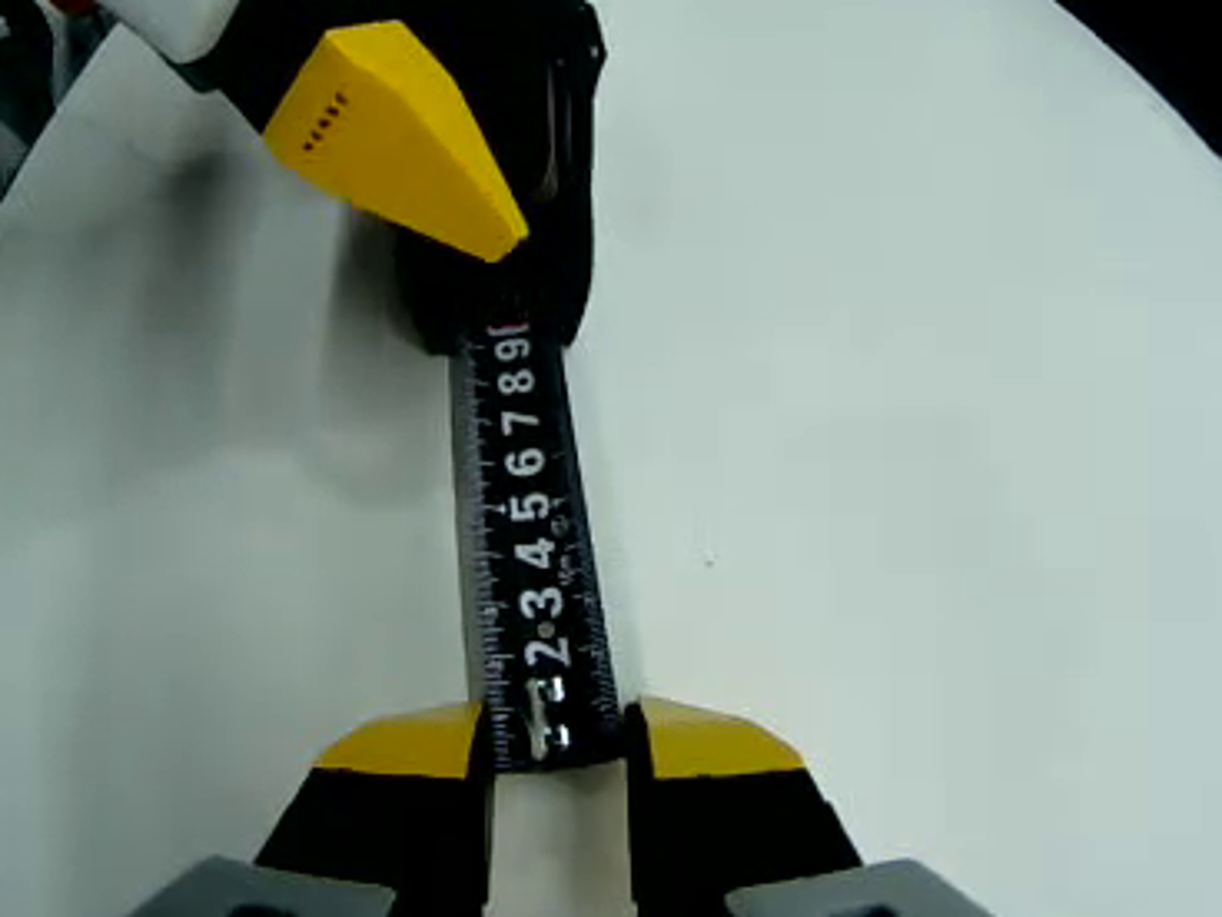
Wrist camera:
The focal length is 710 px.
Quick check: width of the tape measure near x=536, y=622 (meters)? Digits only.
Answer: 0.024
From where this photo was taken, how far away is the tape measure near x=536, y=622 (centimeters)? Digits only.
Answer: 12.1
